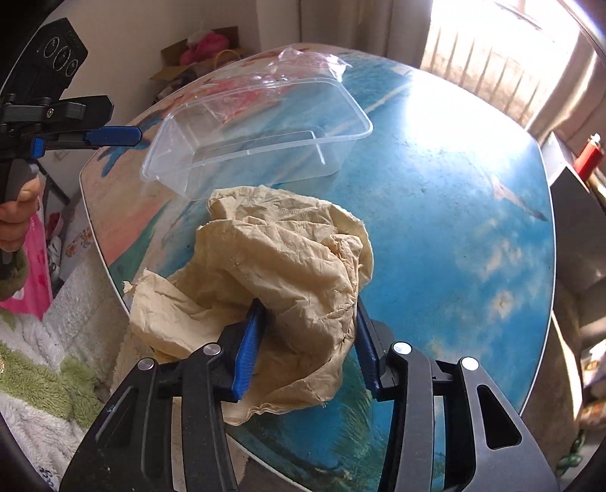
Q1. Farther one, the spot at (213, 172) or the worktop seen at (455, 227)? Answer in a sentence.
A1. In terms of distance to the camera, between the spot at (213, 172) and the worktop seen at (455, 227) the larger belongs to the spot at (213, 172).

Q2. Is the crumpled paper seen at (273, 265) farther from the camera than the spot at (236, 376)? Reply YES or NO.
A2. YES

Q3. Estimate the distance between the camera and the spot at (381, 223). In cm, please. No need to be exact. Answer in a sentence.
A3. The camera is separated from the spot at (381, 223) by 14 centimetres.

